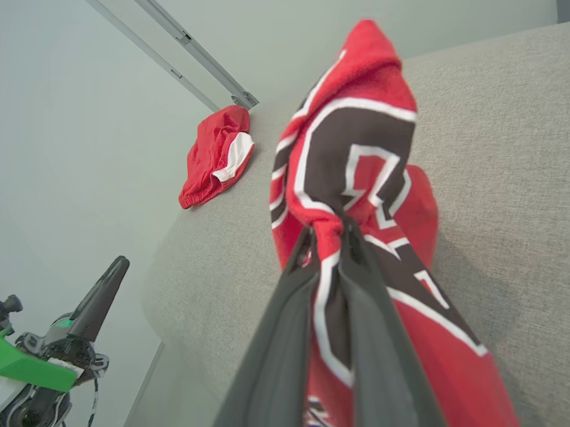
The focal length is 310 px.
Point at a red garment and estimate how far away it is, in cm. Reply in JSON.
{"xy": [218, 157], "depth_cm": 53.7}
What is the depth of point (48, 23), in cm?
75.3
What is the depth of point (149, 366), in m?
0.911
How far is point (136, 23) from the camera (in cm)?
88.1
